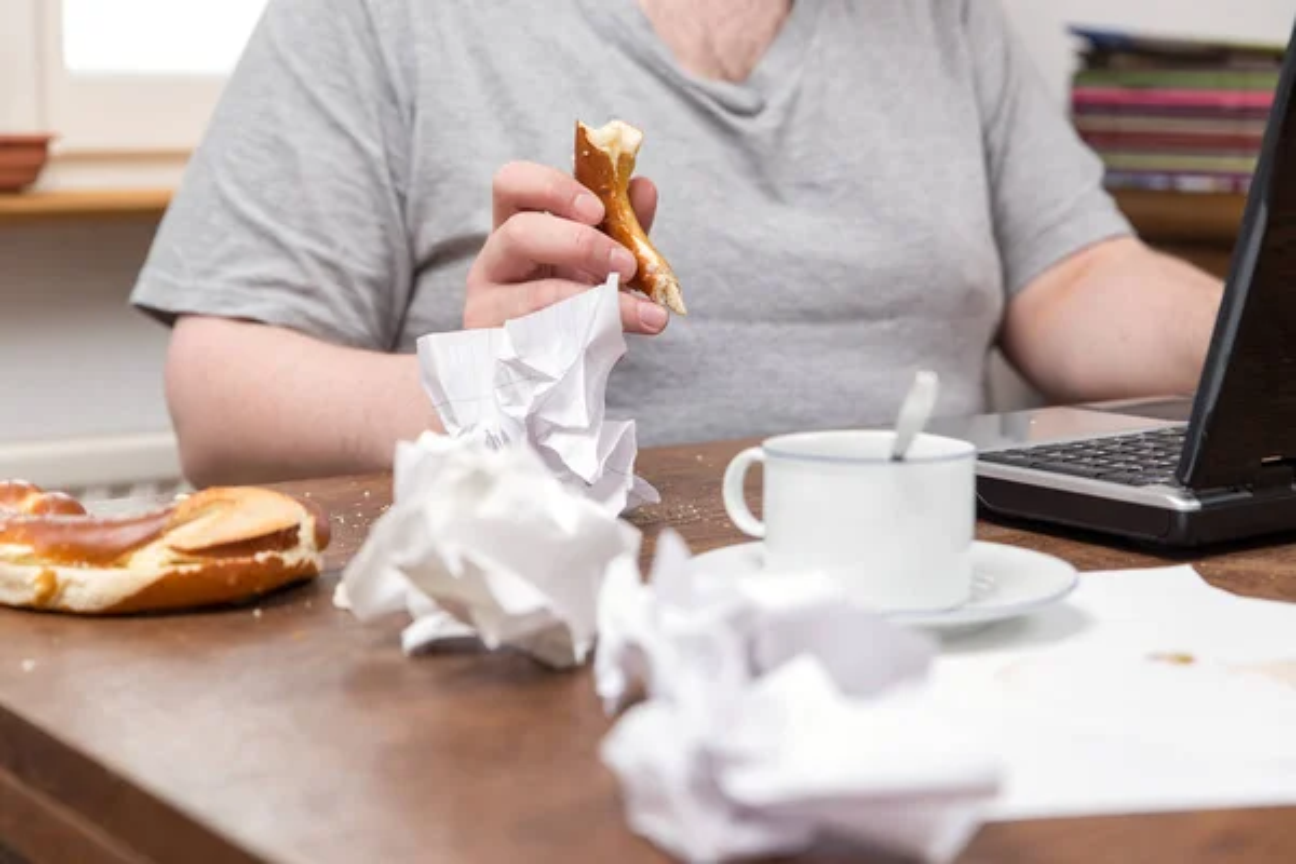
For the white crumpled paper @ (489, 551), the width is 10.3 cm.
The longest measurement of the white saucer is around 15.2 cm.
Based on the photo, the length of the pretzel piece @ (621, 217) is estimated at 10.7 cm.
